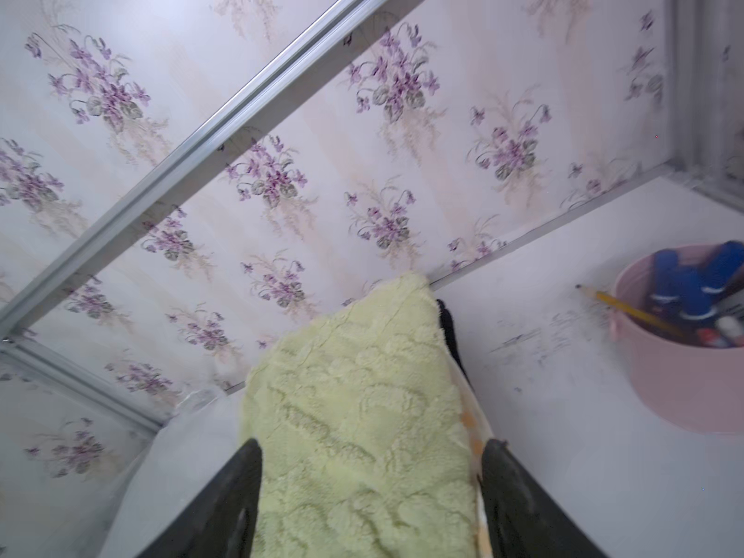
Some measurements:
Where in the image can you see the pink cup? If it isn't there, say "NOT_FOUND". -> 708,371
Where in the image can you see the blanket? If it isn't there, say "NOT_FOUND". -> 373,464
